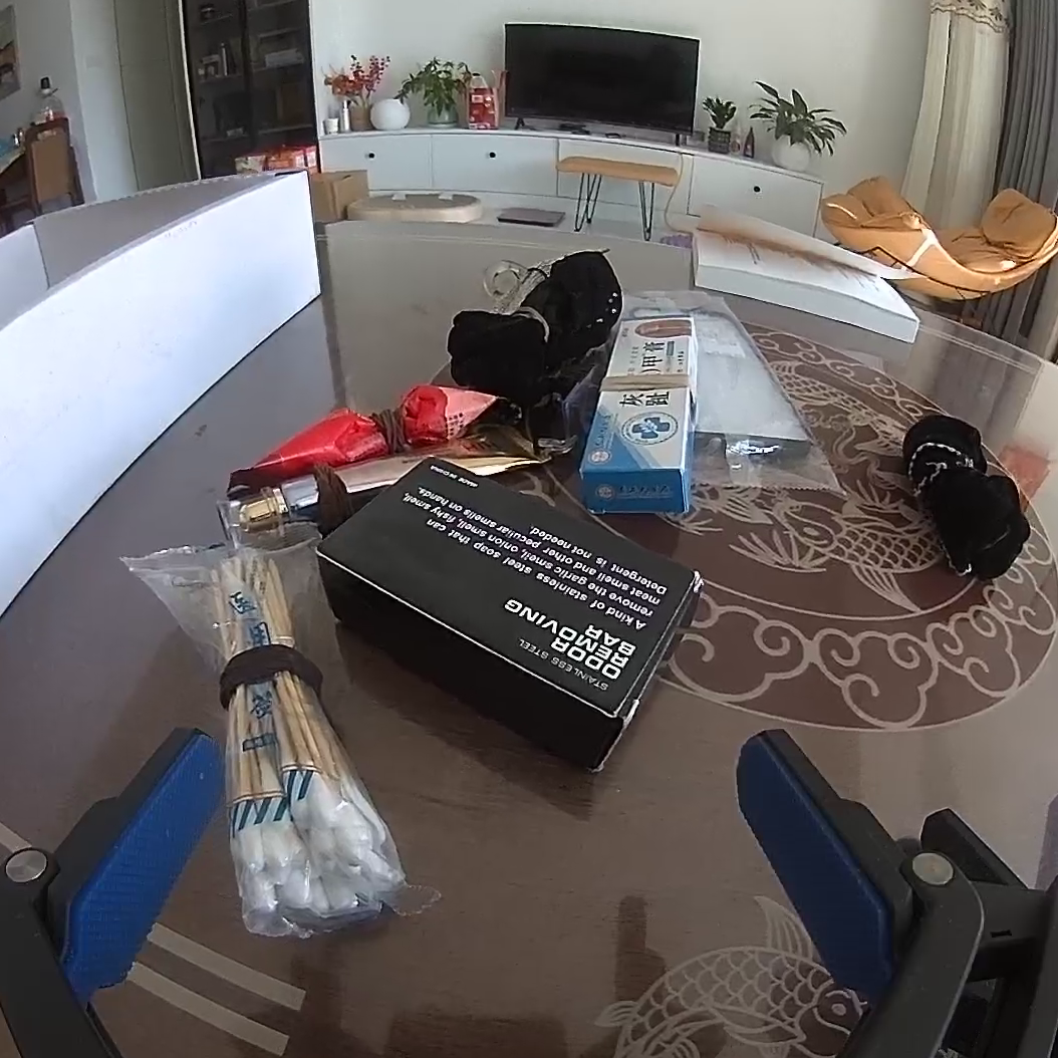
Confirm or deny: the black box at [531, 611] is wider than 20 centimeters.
Nope
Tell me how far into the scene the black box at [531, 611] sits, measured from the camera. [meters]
0.164
